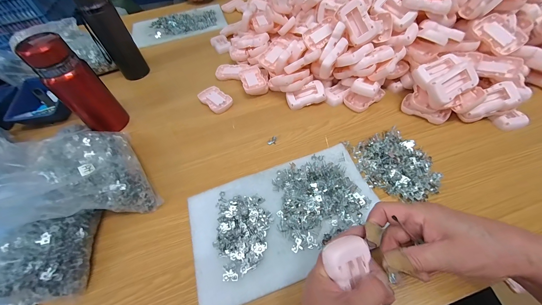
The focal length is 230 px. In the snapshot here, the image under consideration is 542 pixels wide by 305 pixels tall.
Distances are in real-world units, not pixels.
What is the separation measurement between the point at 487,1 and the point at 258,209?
24.10 inches

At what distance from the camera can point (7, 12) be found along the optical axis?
1719mm

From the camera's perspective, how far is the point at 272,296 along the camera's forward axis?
0.312 meters

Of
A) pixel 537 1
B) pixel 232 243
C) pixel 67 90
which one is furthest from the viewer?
pixel 537 1

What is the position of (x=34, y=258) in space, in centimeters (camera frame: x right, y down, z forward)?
(-32.4, 14.5, 31.2)

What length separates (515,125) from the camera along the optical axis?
443mm

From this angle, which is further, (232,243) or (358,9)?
(358,9)

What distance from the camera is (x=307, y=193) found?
0.382m

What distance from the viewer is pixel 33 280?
1.000ft

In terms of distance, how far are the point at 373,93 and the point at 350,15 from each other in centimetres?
17.3

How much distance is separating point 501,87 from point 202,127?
2.013 ft

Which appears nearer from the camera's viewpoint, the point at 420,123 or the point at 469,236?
the point at 469,236

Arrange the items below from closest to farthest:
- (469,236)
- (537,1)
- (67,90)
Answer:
(469,236)
(67,90)
(537,1)

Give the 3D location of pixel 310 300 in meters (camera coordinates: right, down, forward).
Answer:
(0.039, 0.147, 0.228)

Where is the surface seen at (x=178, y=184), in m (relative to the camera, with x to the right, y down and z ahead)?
(-0.176, 0.061, 0.433)

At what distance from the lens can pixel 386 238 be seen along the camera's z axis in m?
0.260

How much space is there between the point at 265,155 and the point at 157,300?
0.956 ft

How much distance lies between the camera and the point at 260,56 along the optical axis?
1.894 ft

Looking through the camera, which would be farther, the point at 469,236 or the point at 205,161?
the point at 205,161

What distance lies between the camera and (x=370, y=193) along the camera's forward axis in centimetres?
38.2

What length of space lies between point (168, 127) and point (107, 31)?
313 millimetres

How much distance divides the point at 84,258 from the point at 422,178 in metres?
0.564

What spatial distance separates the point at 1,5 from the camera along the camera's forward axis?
1.682m
